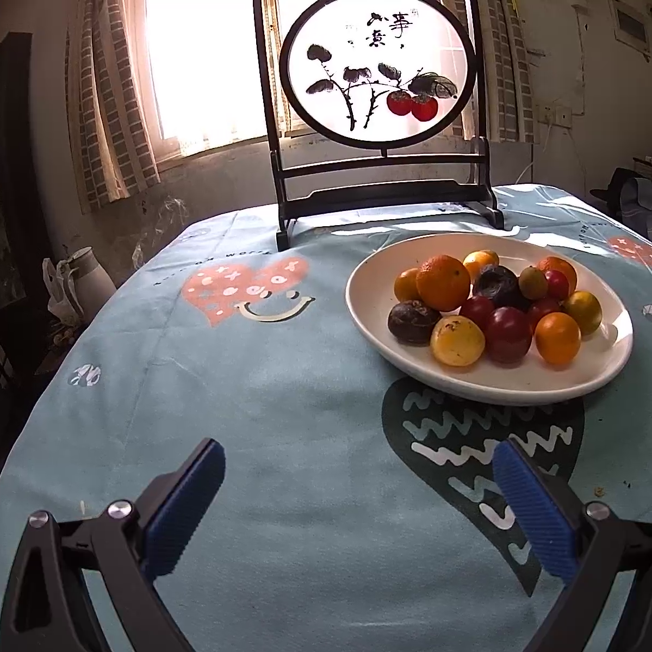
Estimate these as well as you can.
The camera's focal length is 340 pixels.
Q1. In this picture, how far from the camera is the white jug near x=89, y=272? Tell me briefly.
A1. The camera is 27.6in from the white jug near x=89, y=272.

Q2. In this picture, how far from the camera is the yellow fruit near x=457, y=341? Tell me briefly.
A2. The camera is 8.4in from the yellow fruit near x=457, y=341.

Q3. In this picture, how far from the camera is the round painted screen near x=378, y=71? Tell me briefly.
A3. The camera is 15.1in from the round painted screen near x=378, y=71.

